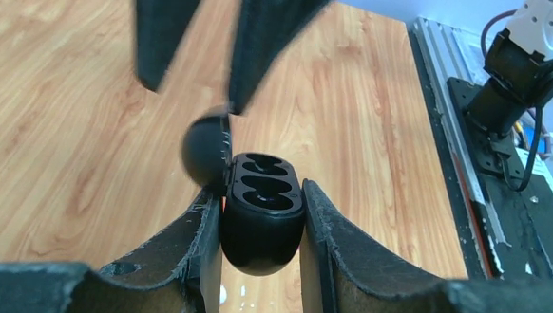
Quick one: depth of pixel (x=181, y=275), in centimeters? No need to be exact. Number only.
7
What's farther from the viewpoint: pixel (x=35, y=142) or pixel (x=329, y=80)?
pixel (x=329, y=80)
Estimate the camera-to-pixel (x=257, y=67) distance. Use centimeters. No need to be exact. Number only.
14
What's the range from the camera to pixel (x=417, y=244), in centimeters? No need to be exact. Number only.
41
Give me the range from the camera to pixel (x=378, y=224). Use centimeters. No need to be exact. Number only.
42
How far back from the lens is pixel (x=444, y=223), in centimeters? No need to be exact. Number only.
44
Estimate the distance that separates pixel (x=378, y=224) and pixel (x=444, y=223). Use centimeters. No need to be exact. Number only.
8
